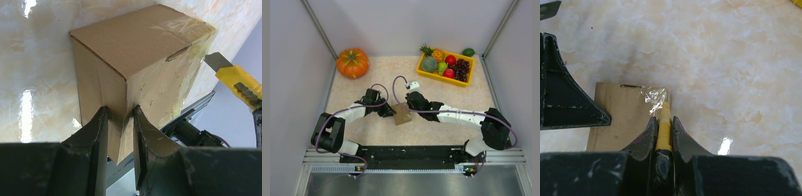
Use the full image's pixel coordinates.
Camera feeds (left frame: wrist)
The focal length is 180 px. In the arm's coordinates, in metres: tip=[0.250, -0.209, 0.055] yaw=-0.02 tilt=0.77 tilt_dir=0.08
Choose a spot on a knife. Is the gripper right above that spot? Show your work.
Knife: at (237, 81)
Going straight down, the gripper lands at: (120, 111)
Gap right in the image ~ 0.086 m
Gap up in the image ~ 0.012 m
Image right, in the arm's axes = (cos(yaw), sin(yaw)) = (cos(-0.02), sin(-0.02)) = (1.000, -0.020)
Image up, in the arm's axes = (-sin(yaw), cos(yaw)) = (0.020, 1.000)
Move = gap right * image right + gap up * image up = 0.086 * (1.000, -0.020) + 0.012 * (0.020, 1.000) = (0.086, 0.010) m
Goal = tip + move = (0.250, -0.209) + (0.086, 0.010) = (0.336, -0.199) m
Length of the move = sqrt(0.086**2 + 0.010**2) = 0.087 m
Lined up (within 0.02 m)? 0.087 >= 0.02, so no
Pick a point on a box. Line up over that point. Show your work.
Box: at (141, 50)
Going straight down, the gripper lands at: (120, 111)
Gap right in the image ~ 0.016 m
Gap up in the image ~ 0.052 m
Image right, in the arm's axes = (cos(yaw), sin(yaw)) = (cos(-0.02), sin(-0.02)) = (1.000, -0.020)
Image up, in the arm's axes = (-sin(yaw), cos(yaw)) = (0.020, 1.000)
Move = gap right * image right + gap up * image up = 0.016 * (1.000, -0.020) + 0.052 * (0.020, 1.000) = (0.017, 0.052) m
Goal = tip + move = (0.250, -0.209) + (0.017, 0.052) = (0.267, -0.157) m
Length of the move = sqrt(0.017**2 + 0.052**2) = 0.055 m
Lined up already (within 0.02 m)? 0.055 >= 0.02, so no
